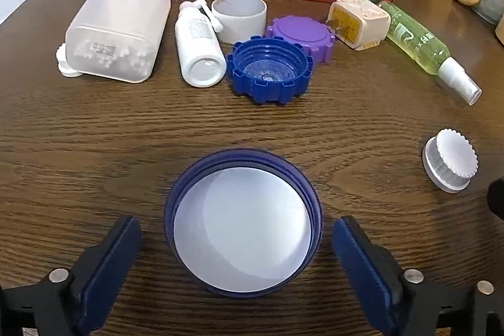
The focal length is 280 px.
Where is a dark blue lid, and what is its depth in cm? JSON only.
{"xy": [242, 222], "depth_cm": 12.4}
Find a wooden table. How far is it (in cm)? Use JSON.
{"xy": [9, 171], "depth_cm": 13.8}
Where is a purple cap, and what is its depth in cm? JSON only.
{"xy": [299, 35], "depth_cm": 19.1}
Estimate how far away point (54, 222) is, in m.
0.122
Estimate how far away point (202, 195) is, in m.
0.132
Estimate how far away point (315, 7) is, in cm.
25.8
